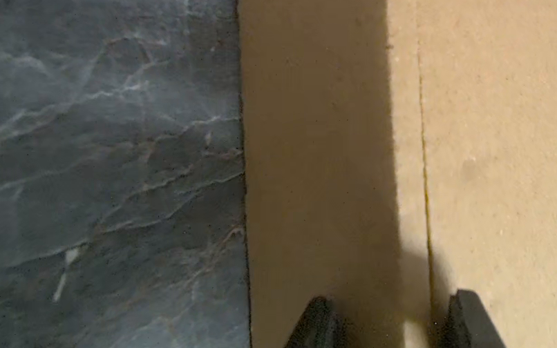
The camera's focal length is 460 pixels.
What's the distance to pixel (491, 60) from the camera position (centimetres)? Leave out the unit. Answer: 10.5
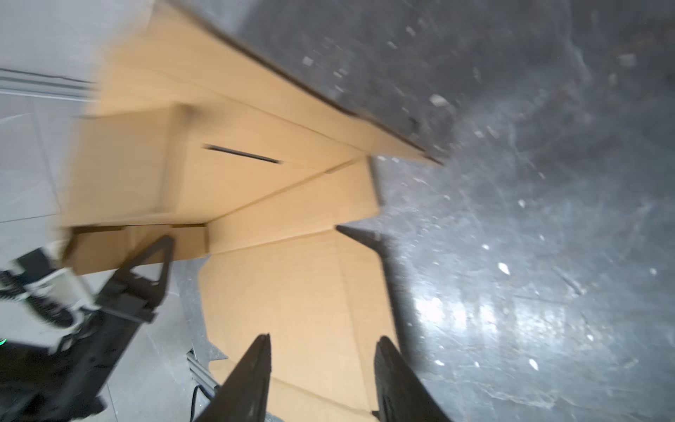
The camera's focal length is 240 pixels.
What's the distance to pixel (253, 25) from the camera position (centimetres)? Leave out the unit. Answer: 25.0
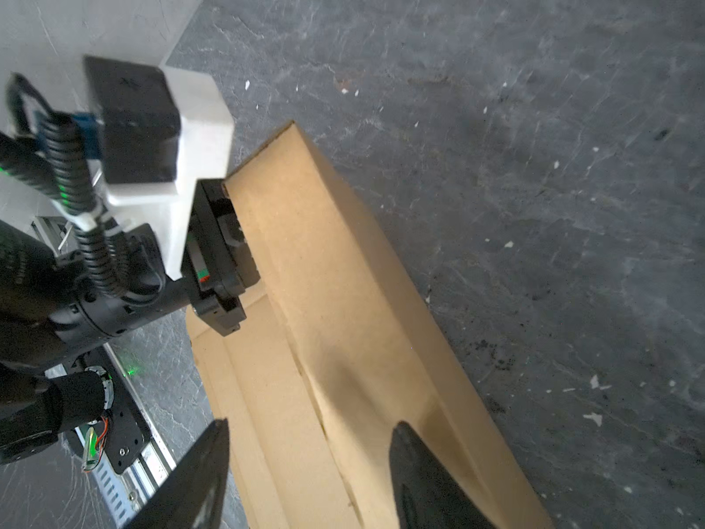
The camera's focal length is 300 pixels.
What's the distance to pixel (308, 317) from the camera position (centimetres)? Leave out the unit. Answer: 12.2
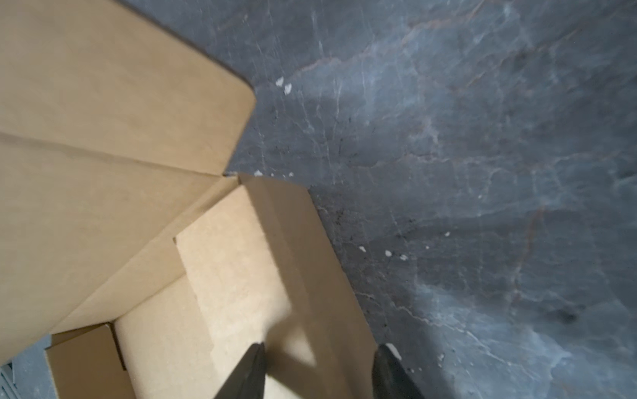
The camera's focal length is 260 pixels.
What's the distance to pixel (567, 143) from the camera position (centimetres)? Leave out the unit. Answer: 9.5
